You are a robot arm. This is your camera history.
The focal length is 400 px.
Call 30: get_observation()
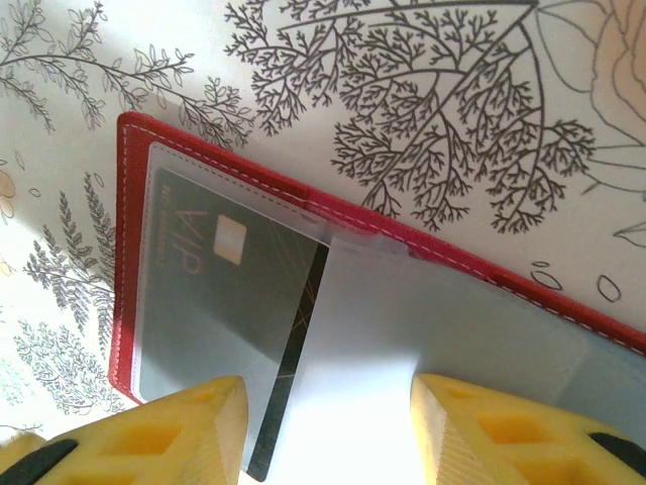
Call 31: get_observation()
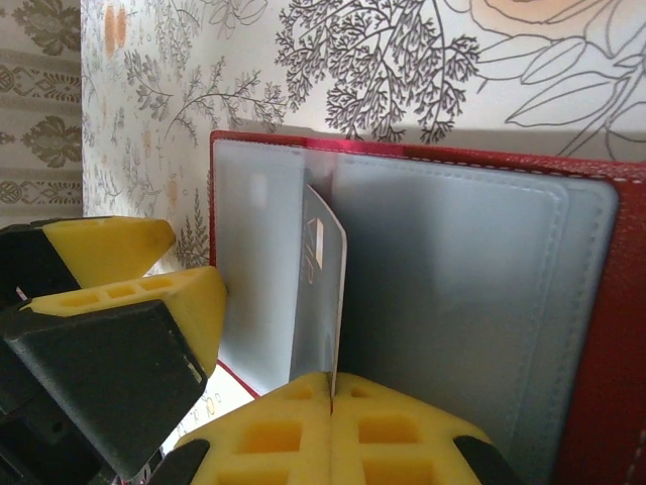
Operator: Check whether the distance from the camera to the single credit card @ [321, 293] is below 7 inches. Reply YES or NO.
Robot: YES
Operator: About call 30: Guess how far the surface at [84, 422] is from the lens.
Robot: approximately 7.3 inches
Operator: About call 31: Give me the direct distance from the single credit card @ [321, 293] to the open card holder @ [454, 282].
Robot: approximately 1.4 inches
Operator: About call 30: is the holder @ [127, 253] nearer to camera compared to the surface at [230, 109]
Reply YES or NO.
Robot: NO
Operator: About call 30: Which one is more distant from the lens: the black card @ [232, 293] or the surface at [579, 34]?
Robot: the black card @ [232, 293]
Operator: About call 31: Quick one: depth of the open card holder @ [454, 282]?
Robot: approximately 3.3 inches
